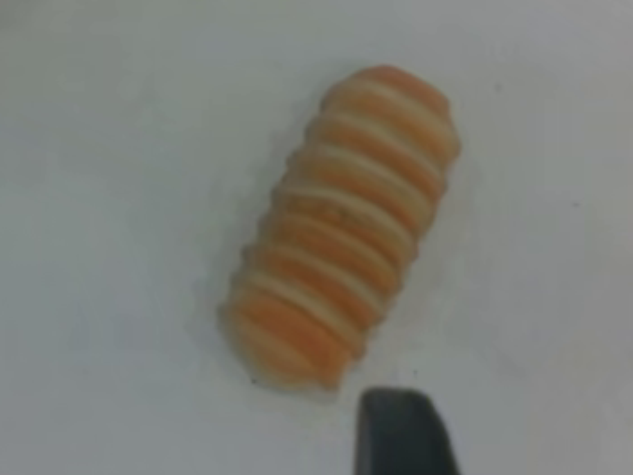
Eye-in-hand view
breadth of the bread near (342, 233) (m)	0.061
